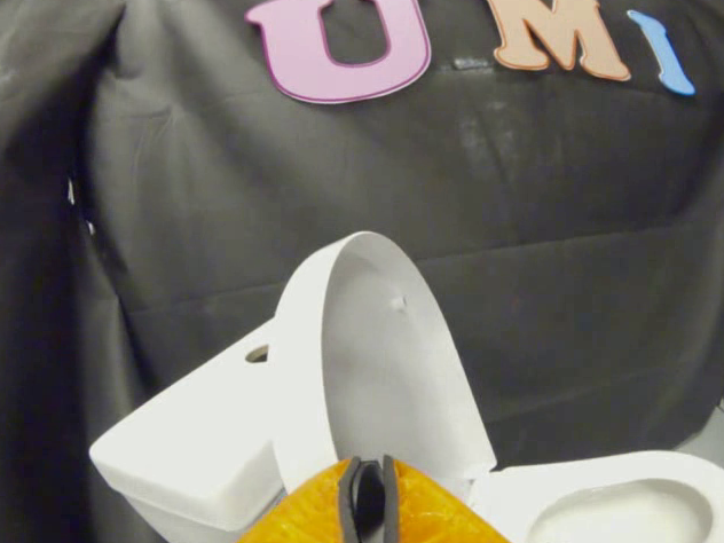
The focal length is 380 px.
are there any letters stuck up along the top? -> yes, there are some colorful letters along the top.
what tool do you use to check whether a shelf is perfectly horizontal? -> a spirit level
I want to know how far the spot at x=624, y=527 is from the camera. Report lengths in m. Just the number. -> 0.30
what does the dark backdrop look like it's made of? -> some kind of fabric
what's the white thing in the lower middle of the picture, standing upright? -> it's a toilet lid that's been lifted open.
